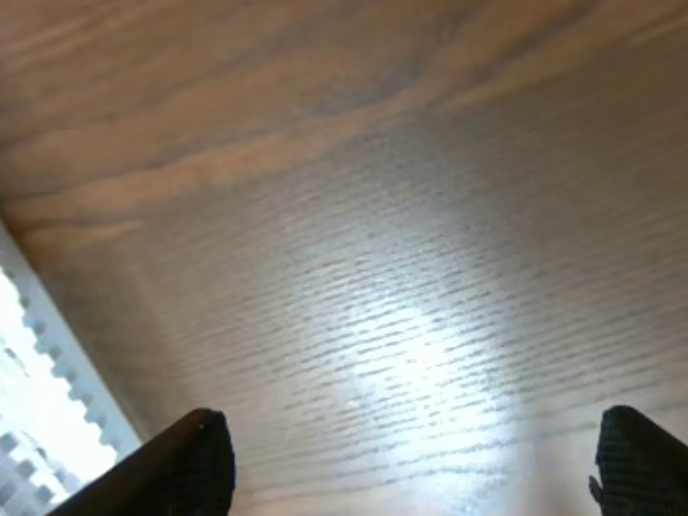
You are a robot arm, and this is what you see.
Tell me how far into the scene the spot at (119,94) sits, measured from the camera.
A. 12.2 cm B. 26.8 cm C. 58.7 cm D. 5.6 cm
B
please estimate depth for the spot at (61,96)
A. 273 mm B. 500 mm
A
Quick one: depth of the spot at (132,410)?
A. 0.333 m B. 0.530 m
A
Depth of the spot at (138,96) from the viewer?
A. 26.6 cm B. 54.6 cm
A
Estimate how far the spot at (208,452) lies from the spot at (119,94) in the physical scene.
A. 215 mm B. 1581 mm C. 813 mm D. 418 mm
A
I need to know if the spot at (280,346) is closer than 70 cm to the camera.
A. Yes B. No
A
